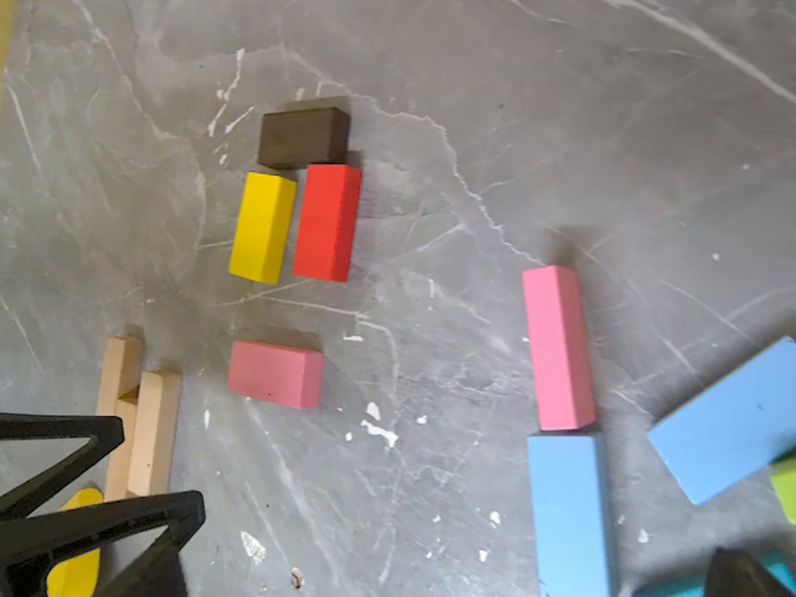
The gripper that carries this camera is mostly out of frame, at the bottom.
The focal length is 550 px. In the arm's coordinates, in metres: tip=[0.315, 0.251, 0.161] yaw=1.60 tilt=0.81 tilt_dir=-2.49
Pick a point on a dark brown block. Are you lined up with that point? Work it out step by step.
Dark brown block: at (302, 137)
Going straight down, the gripper lands at: (632, 457)
Offset right in the picture ~ -0.172 m
Offset up in the picture ~ 0.154 m
Picture right, in the arm's axes = (cos(yaw), sin(yaw)) = (cos(1.60), sin(1.60)) = (-0.029, 1.000)
Picture up, in the arm's axes = (-sin(yaw), cos(yaw)) = (-1.000, -0.029)
Move = offset right * picture right + offset up * picture up = -0.172 * (-0.029, 1.000) + 0.154 * (-1.000, -0.029) = (-0.149, -0.176) m
Target = tip + move = (0.315, 0.251) + (-0.149, -0.176) = (0.166, 0.075) m
Distance to move = sqrt((-0.149)**2 + (-0.176)**2) = 0.231 m
Lined up (within 0.02 m)? 0.231 >= 0.02, so no
